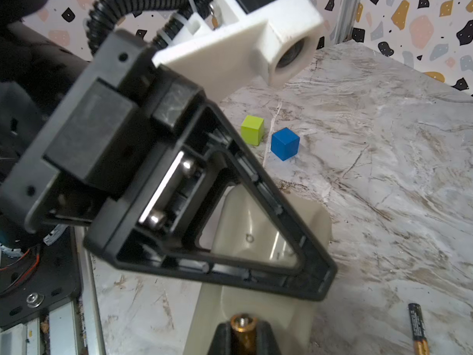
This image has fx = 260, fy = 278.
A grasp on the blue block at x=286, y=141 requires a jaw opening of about 44 millimetres.
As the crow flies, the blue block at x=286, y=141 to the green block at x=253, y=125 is 60 millimetres.
